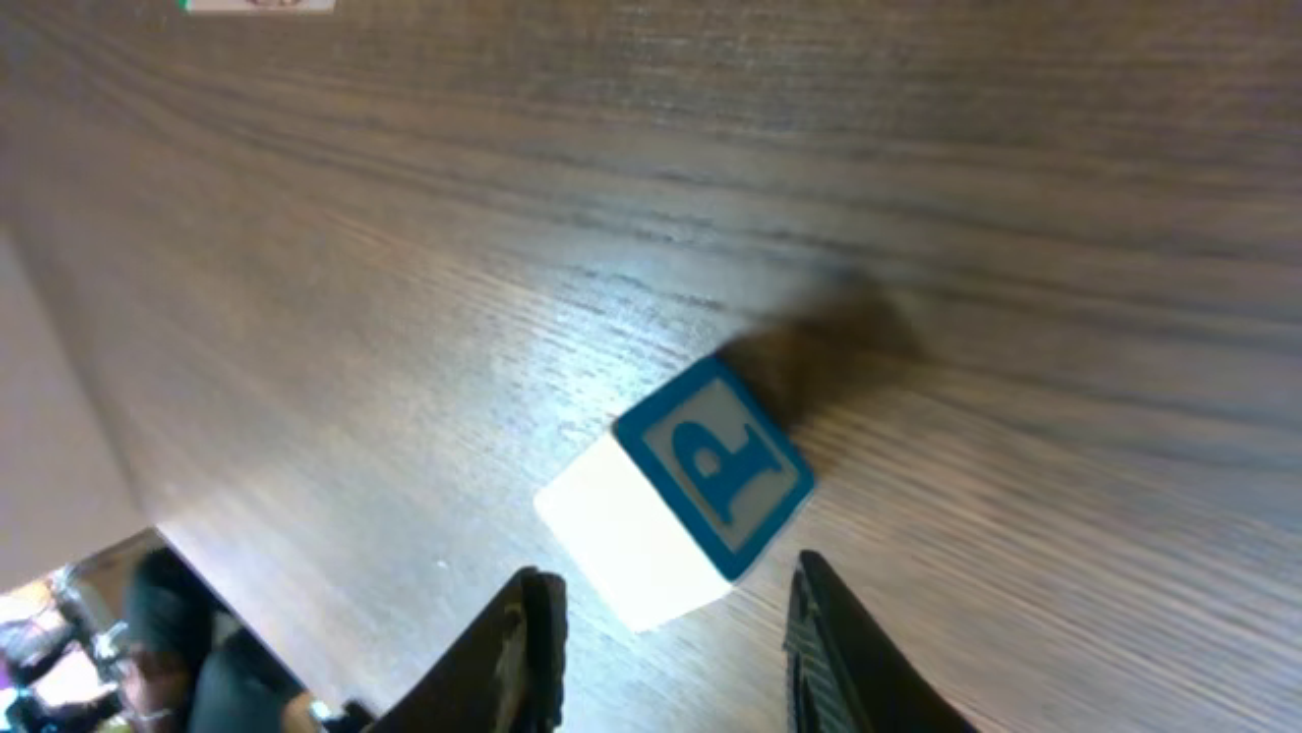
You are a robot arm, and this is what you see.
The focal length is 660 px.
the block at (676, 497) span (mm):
40
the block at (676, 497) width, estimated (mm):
29
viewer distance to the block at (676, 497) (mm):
96
